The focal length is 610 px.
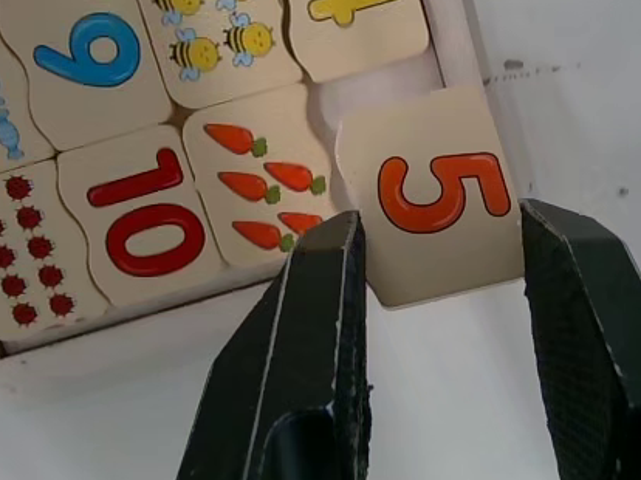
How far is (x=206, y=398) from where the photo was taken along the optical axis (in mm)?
66

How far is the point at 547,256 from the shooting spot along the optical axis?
0.276 ft

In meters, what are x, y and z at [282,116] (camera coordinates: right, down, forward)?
(-0.008, -0.026, 0.128)

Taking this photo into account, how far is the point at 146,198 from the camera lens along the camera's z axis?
0.439 feet

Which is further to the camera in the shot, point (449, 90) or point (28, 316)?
point (28, 316)

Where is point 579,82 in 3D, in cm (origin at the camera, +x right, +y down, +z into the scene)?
(5.7, -3.4, 12.6)

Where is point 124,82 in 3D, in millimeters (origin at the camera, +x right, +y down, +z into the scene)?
(-40, -32, 127)

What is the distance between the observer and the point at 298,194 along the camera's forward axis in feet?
0.43

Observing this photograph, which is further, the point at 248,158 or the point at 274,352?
the point at 248,158

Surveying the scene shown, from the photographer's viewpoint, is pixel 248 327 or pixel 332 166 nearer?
pixel 248 327

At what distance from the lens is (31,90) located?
12.9cm

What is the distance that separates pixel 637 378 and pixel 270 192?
0.09 metres

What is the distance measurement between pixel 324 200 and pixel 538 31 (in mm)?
59

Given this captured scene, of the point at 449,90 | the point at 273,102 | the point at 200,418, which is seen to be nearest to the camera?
the point at 200,418

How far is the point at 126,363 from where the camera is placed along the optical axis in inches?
5.85

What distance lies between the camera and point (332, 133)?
13.0 centimetres

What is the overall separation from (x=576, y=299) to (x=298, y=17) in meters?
0.08

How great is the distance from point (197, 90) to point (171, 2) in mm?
18

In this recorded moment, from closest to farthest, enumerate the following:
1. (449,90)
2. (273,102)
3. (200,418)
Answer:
1. (200,418)
2. (449,90)
3. (273,102)

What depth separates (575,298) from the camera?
72 mm

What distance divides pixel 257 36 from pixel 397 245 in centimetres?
5.6

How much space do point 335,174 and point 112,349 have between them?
0.216ft

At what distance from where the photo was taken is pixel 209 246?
5.39 inches
